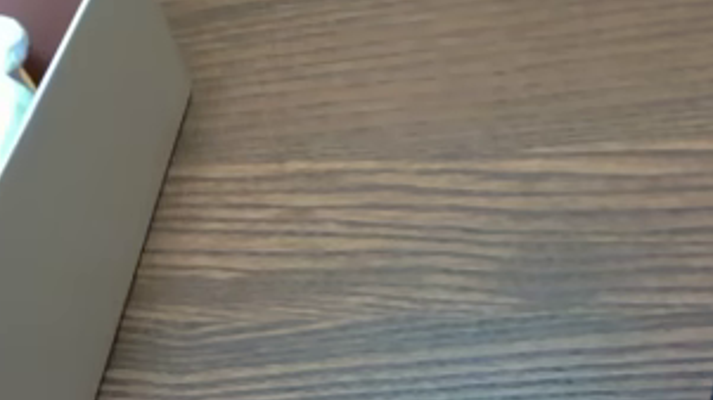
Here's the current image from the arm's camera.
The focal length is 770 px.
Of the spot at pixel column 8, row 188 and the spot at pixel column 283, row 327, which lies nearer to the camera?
The spot at pixel column 8, row 188

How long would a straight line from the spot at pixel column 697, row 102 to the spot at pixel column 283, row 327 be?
Roughly 7.3 inches

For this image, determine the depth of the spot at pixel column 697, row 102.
Roughly 12.2 inches

